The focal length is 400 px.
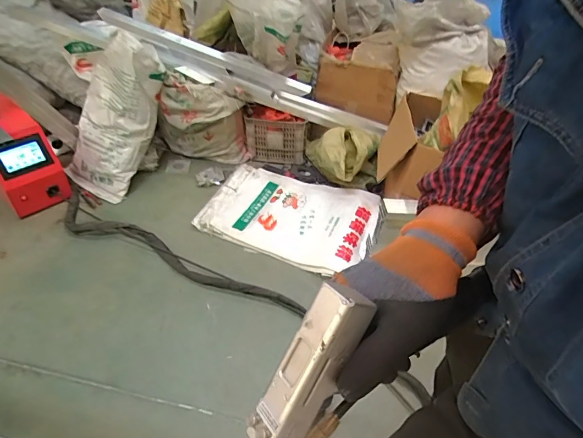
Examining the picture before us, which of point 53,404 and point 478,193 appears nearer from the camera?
point 478,193

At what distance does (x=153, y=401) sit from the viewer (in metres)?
1.24

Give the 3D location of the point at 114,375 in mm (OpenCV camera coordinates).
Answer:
(-577, 511, 1294)

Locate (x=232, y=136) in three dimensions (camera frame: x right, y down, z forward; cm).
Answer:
(-31.8, -44.6, 213.6)

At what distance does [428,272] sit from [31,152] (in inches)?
74.39

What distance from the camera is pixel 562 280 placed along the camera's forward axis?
9.45 inches

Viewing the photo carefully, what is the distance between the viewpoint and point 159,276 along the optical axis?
1.60 m

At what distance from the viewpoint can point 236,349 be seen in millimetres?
1393

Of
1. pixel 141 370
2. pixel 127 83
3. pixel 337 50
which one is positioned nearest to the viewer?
pixel 141 370

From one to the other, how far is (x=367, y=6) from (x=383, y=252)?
2474 millimetres

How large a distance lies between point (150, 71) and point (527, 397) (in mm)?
1870

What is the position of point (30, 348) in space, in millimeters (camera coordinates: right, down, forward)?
(-867, 430, 1317)

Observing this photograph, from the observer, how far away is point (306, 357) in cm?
28.7

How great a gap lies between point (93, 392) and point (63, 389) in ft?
0.30

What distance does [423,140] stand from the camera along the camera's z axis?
5.151 feet

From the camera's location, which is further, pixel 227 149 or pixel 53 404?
pixel 227 149

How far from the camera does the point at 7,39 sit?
7.143 feet

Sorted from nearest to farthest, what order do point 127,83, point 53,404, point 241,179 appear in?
point 53,404 → point 127,83 → point 241,179

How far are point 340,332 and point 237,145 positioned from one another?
1.97 meters

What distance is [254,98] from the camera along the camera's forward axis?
203.2 centimetres

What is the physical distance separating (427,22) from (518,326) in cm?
181.0

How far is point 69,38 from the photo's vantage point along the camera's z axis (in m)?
1.97

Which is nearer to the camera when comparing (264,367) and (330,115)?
(264,367)
